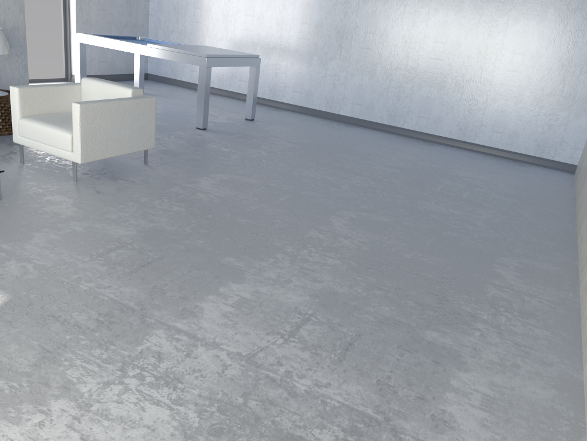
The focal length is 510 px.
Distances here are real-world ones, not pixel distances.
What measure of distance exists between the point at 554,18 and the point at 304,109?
354cm

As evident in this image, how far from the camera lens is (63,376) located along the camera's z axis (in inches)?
74.6

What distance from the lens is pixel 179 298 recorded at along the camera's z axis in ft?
8.21

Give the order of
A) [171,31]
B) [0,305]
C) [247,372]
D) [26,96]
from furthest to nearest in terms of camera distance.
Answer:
1. [171,31]
2. [26,96]
3. [0,305]
4. [247,372]

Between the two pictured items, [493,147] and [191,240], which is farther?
[493,147]

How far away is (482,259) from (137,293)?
2.26m

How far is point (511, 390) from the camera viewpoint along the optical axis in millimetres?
2166

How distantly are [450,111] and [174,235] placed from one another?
4.99m

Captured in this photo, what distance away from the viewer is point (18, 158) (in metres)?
4.15

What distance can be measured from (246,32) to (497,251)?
5.86 meters

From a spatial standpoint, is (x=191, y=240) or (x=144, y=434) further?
(x=191, y=240)

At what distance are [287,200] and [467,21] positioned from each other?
414 centimetres

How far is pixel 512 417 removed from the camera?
2.01m

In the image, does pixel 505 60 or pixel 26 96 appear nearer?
pixel 26 96

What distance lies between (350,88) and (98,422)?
6516 millimetres

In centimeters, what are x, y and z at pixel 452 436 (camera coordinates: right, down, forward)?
(59, 79, 187)

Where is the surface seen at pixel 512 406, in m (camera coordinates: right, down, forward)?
(0.89, 0.76, 2.07)

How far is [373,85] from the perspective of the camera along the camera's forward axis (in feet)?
24.0

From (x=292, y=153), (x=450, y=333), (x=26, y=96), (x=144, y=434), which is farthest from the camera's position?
(x=292, y=153)

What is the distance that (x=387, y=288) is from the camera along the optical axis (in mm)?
2885

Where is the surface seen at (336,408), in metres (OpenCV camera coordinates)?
(0.16, 0.71, 1.93)

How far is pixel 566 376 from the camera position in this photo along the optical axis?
2.31 meters

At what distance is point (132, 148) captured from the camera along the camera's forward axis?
416cm
